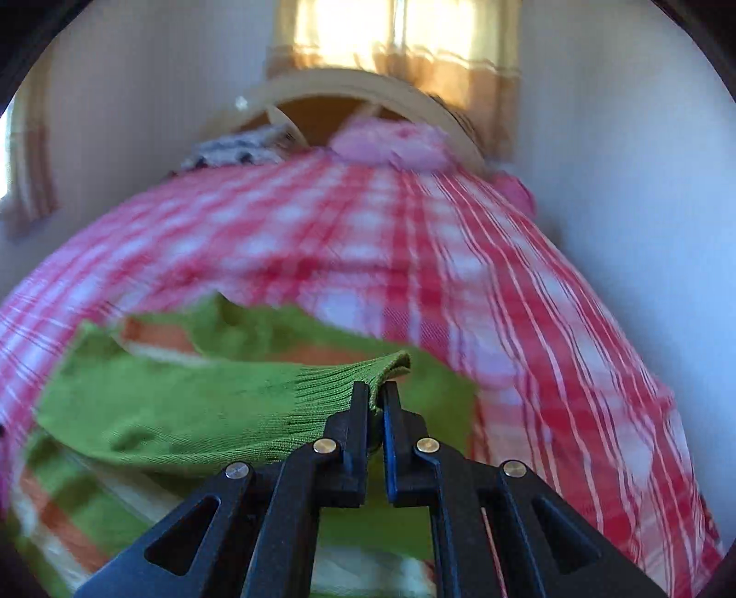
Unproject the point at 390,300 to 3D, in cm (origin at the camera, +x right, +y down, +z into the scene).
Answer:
(2.3, -2.1, 33.1)

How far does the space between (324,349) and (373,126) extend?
135.2 centimetres

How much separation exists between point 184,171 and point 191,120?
0.63 m

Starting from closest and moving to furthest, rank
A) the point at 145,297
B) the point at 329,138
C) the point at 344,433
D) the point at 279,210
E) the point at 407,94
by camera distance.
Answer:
the point at 344,433, the point at 145,297, the point at 279,210, the point at 407,94, the point at 329,138

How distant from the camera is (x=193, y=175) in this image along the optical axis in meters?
1.07

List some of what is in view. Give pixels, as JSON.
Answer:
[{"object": "small green knitted sweater", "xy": [184, 405]}]

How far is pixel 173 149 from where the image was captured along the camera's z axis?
143.8cm

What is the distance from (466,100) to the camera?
3.910ft

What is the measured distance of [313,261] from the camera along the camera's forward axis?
39.2 centimetres

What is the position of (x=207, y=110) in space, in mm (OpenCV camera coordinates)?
(-1121, -1421, 1298)

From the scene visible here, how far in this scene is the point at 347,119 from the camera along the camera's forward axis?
133.5cm

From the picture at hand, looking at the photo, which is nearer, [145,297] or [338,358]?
[338,358]

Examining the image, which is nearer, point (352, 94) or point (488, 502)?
point (488, 502)

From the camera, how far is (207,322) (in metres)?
0.28

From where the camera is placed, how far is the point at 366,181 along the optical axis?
84.1 cm

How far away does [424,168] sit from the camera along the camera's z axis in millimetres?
1051

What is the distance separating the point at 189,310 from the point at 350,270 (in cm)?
22.0

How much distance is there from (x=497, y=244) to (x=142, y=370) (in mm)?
598
